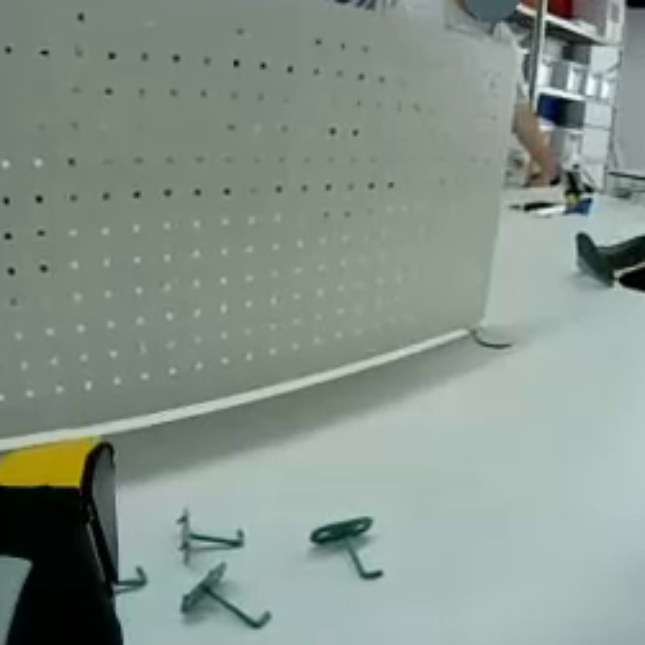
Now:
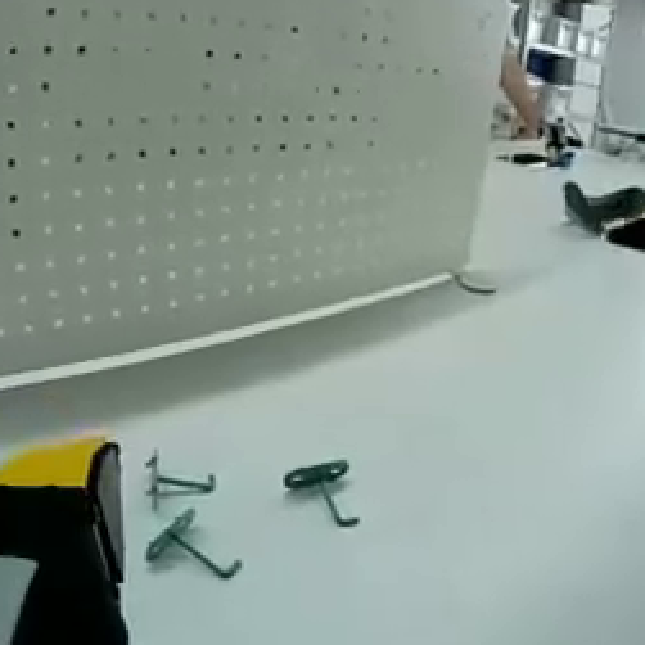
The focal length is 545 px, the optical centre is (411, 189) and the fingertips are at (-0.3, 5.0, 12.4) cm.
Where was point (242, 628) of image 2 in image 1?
out of view
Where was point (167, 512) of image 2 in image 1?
[199, 566]
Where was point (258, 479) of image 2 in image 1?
[285, 535]
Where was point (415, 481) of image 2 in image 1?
[435, 537]
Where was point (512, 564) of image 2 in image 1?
[528, 611]
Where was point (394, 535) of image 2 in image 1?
[415, 587]
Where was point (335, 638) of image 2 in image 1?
out of view
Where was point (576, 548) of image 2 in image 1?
[589, 594]
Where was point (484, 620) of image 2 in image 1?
out of view
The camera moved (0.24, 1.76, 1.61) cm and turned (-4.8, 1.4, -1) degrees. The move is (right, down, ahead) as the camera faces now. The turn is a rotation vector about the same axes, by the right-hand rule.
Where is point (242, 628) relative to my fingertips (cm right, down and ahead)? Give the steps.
Match in image 1: out of view, so can't triangulate
Depth by eye ≈ 19.6 cm
Right of the camera ≈ -8.4 cm
Down from the camera ≈ 21.9 cm
Offset = (right, down, depth) − fingertips = (-8.4, 21.9, 19.6) − (-0.3, 5.0, 12.4) = (-8.1, 16.9, 7.2) cm
Would the fingertips close on that exact spot? no
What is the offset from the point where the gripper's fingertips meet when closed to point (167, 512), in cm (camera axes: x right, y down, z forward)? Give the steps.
Match in image 1: (199, 566)
Lens distortion: too large to triangulate
Depth by eye ≈ 26.2 cm
Right of the camera ≈ -14.7 cm
Down from the camera ≈ 19.5 cm
Offset = (right, down, depth) − fingertips = (-14.7, 19.5, 26.2) − (-0.3, 5.0, 12.4) = (-14.4, 14.5, 13.8) cm
Would the fingertips close on that exact spot? no
